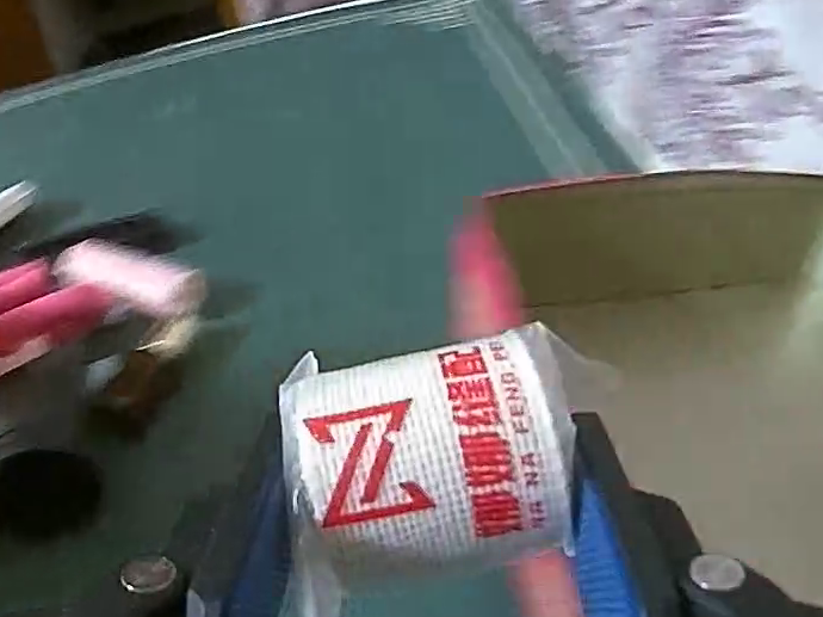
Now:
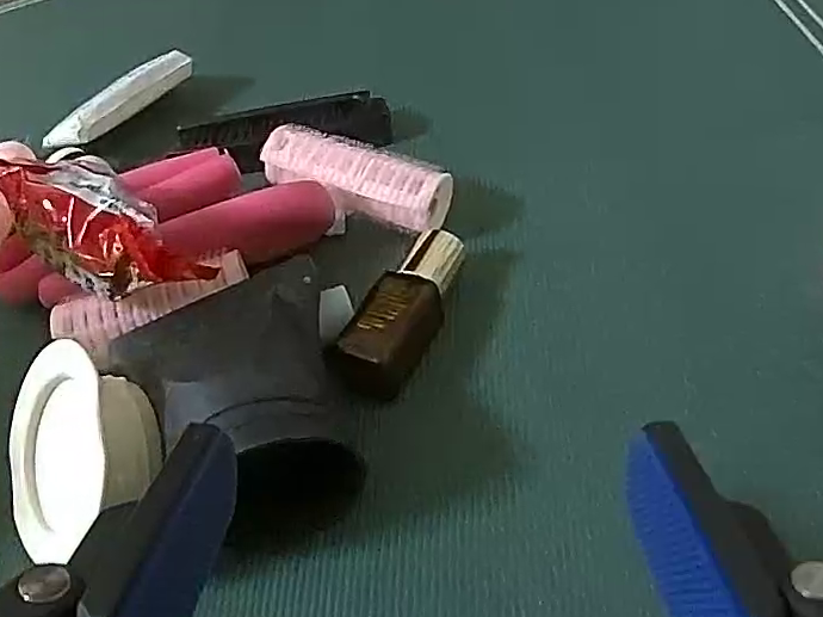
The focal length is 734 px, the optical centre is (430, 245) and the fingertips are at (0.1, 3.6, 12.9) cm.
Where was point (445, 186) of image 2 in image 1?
[194, 282]
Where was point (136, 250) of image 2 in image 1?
out of view
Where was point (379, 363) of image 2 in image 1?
[125, 412]
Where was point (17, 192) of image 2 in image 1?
out of view
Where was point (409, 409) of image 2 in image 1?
[154, 448]
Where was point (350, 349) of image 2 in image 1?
[103, 403]
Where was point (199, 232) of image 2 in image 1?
[10, 325]
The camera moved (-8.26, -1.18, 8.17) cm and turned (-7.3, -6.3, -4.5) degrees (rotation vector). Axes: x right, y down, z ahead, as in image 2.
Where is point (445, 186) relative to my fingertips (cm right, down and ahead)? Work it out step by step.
Same point in image 1: (194, 282)
Lens distortion: too large to triangulate
Depth by eye ≈ 26.5 cm
Right of the camera = (x − centre x) × depth / focal length = (445 − 430) × 26.5 / 734 = 0.5 cm
Down from the camera = (y − centre y) × depth / focal length = (186 − 245) × 26.5 / 734 = -2.1 cm
Offset = (right, down, depth) − fingertips = (0.5, -2.1, 26.5) − (0.1, 3.6, 12.9) = (0.4, -5.7, 13.6) cm
Would closing now pinch that exact spot? no
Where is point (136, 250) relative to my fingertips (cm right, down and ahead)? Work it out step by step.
Same point in image 1: out of view, so can't triangulate
Depth by eye ≈ 20.9 cm
Right of the camera ≈ -8.9 cm
Down from the camera ≈ 0.1 cm
Offset = (right, down, depth) − fingertips = (-8.9, 0.1, 20.9) − (0.1, 3.6, 12.9) = (-9.0, -3.5, 8.0) cm
Would closing now pinch that exact spot? no
